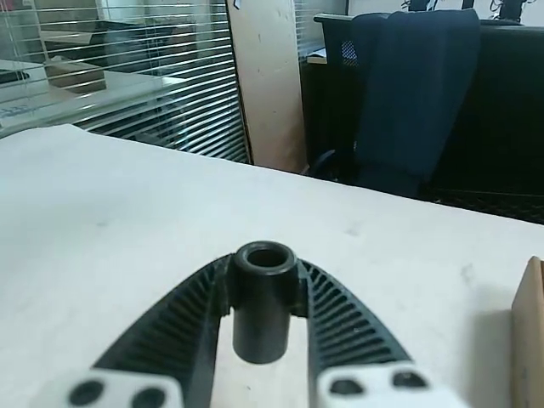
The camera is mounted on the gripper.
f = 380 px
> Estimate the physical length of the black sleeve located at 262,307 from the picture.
Approximately 0.043 meters.
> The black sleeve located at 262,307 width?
Approximately 0.022 meters.
